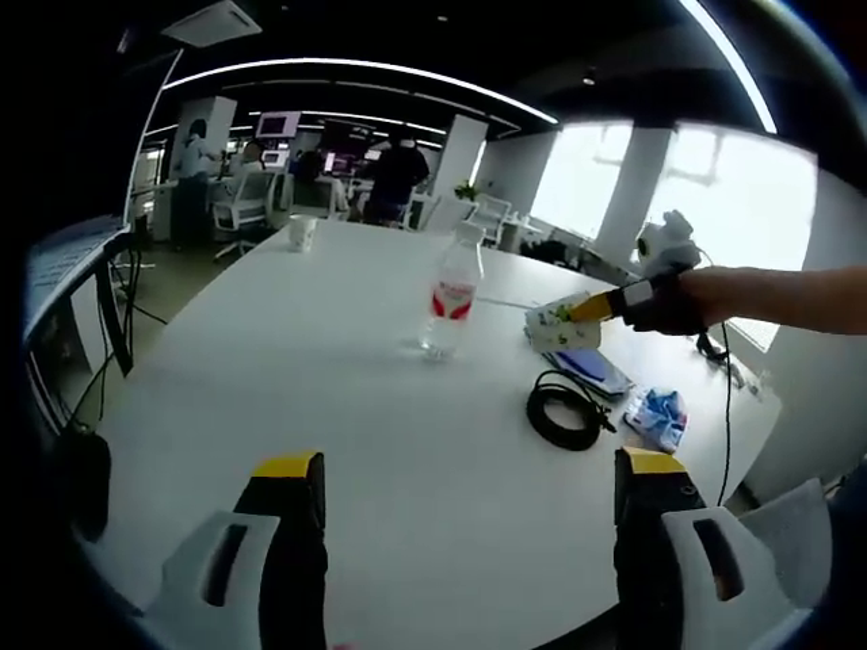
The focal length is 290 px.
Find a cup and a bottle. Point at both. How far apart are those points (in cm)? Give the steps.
Cup: pixel (302, 226), depth ≈ 55.8 cm
Bottle: pixel (458, 276), depth ≈ 31.9 cm
Offset in the image plane ≈ 40.6 cm
Depth offset = 55.8 - 31.9 = 23.9 cm
Straight-line distance = √(offset in the image plane² + depth offset²) = √(40.6² + 23.9²) = 47.1 cm
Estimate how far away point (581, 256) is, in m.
2.859
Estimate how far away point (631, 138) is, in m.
2.371
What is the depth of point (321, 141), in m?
2.422
